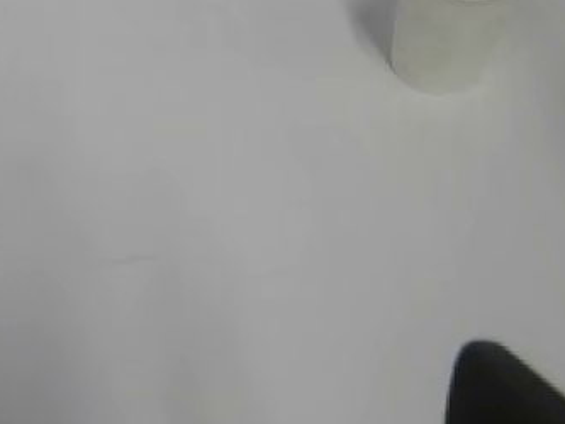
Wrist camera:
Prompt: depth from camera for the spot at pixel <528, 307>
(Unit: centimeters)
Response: roughly 40.7 cm

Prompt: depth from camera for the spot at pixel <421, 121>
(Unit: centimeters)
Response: roughly 47.4 cm

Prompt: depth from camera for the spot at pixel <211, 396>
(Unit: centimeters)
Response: roughly 37.2 cm

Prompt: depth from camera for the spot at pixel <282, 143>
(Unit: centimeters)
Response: roughly 45.9 cm

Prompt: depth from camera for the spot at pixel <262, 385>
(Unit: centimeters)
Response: roughly 37.7 cm

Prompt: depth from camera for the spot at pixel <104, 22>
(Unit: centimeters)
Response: roughly 50.9 cm

